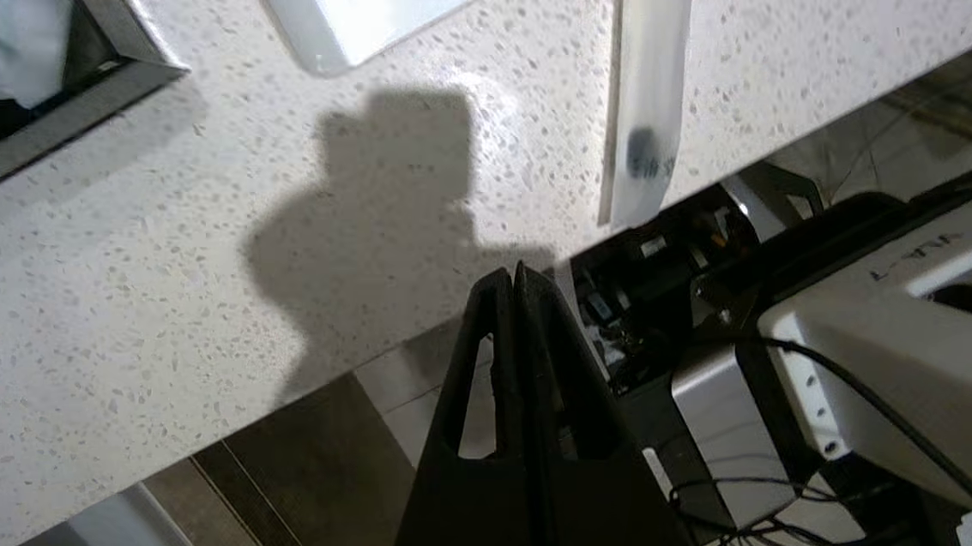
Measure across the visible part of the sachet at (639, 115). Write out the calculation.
True size: about 3.6 cm
Edges: (608, 113), (681, 118)
Apparent size = sqrt((681 - 608)^2 + (118 - 113)^2) = 73 px
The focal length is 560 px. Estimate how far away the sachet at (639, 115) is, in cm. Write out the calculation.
Distance = focal length * true size / apparent size = 560 * 3.6 / 73 = 27.6 cm
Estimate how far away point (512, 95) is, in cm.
26.5
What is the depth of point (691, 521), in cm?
43.1
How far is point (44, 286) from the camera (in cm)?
27.4
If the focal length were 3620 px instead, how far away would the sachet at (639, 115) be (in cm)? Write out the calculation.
Distance = focal length * true size / apparent size = 3620 * 3.6 / 73 = 178.5 cm
